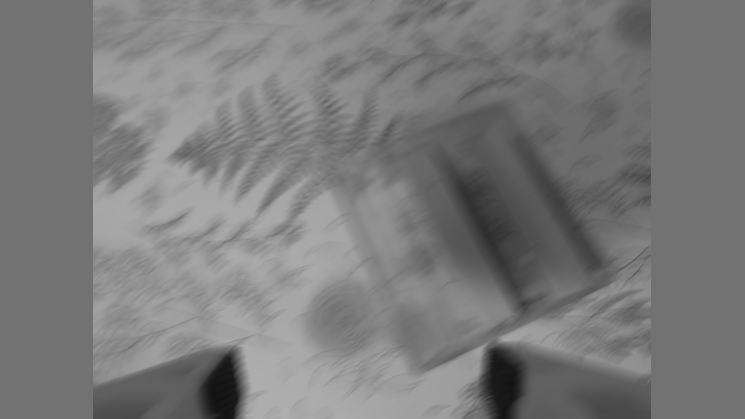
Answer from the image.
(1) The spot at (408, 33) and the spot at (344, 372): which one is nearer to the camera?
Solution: the spot at (344, 372)
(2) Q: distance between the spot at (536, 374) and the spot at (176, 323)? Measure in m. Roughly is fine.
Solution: around 0.24 metres
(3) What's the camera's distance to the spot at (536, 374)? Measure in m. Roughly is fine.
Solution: around 0.07 metres
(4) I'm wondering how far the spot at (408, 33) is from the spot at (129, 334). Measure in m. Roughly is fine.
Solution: around 0.27 metres
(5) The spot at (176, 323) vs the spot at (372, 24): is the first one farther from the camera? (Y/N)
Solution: N
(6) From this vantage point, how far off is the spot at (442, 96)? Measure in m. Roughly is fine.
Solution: around 0.27 metres
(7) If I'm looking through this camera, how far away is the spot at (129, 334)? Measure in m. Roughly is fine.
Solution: around 0.25 metres
